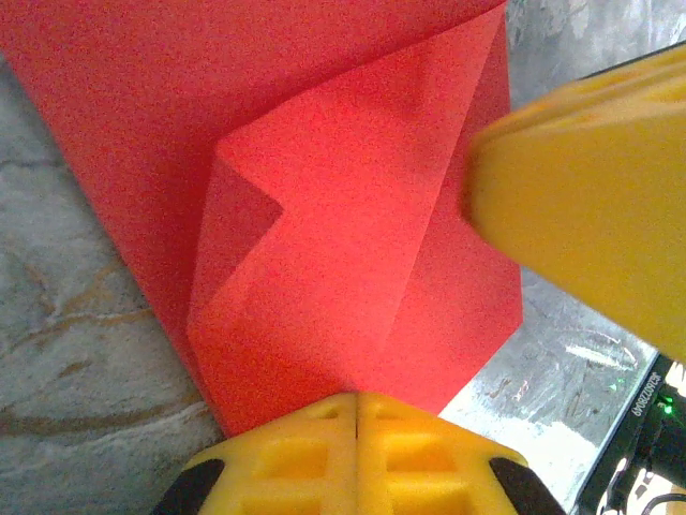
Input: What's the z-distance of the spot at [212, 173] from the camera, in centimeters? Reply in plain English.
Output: In this image, the depth of the spot at [212, 173] is roughly 6.2 cm.
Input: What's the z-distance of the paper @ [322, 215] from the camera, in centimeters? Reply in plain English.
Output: In this image, the depth of the paper @ [322, 215] is roughly 7.6 cm.
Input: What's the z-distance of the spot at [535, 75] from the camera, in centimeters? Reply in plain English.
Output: In this image, the depth of the spot at [535, 75] is roughly 11.5 cm.
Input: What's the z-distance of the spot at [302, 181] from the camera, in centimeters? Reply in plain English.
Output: In this image, the depth of the spot at [302, 181] is roughly 7.2 cm.
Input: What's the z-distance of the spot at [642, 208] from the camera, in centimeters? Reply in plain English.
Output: In this image, the depth of the spot at [642, 208] is roughly 5.1 cm.
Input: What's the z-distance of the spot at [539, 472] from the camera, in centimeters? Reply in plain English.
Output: In this image, the depth of the spot at [539, 472] is roughly 19.5 cm.
